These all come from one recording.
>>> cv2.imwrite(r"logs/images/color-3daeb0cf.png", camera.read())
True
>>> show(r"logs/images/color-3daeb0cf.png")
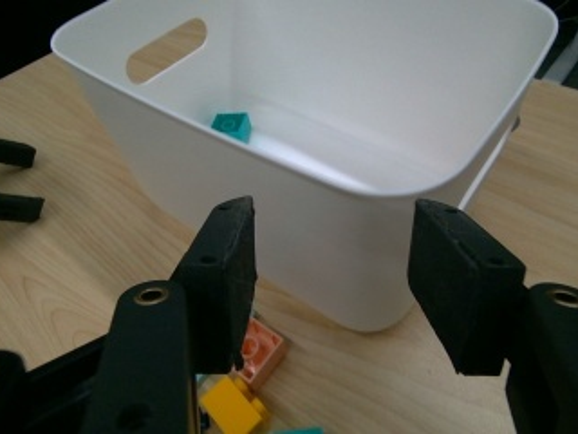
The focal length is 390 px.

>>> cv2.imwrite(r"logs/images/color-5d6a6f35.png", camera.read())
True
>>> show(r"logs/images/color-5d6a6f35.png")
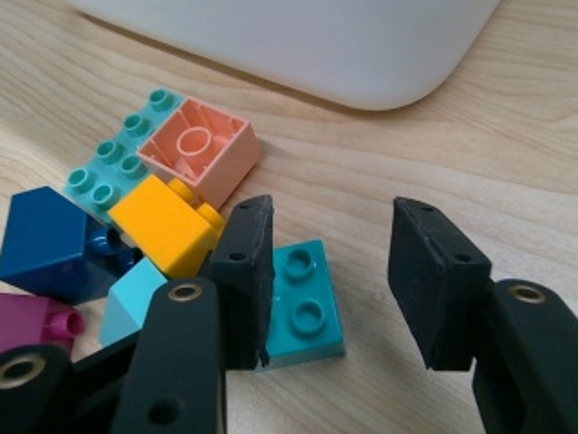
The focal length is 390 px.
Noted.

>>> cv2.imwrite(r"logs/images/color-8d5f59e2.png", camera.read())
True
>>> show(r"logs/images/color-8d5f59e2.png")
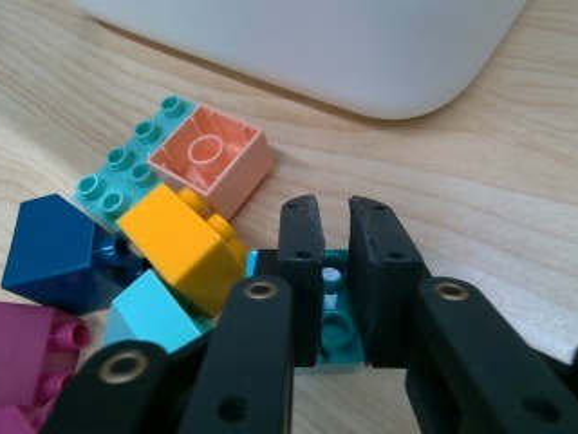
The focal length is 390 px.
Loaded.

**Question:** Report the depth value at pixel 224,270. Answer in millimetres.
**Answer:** Depth: 118 mm.

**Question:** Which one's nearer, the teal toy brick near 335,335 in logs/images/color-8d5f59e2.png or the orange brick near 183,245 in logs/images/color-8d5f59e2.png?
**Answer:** The nearer one is the teal toy brick.

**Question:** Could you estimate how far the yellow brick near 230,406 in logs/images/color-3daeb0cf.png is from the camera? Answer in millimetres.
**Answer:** Approximately 209 mm.

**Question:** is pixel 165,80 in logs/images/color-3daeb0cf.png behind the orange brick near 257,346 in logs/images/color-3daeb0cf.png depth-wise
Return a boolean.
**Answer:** true

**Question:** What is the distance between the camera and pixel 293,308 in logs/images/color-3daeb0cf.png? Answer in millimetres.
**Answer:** It's 274 mm away.

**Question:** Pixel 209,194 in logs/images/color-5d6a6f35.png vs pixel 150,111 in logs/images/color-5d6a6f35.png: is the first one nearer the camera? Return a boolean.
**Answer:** true

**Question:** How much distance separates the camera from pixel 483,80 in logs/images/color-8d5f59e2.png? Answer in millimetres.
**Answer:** About 161 mm.

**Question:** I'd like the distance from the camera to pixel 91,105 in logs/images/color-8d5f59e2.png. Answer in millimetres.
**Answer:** Pixel 91,105 in logs/images/color-8d5f59e2.png sits about 204 mm away.

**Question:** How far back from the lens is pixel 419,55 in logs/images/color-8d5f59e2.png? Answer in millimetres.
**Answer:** The depth is 122 mm.

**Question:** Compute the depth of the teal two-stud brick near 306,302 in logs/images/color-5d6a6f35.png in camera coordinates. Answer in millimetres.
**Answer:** Close to 110 mm.

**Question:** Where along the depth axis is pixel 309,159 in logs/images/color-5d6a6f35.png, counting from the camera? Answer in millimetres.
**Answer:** That's 159 mm.

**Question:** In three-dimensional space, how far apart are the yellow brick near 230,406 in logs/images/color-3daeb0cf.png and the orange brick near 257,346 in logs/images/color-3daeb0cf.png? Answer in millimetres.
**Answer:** About 38 mm apart.

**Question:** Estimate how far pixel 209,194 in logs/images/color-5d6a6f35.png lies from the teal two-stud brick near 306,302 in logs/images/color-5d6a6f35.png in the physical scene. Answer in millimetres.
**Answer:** I get 55 mm.

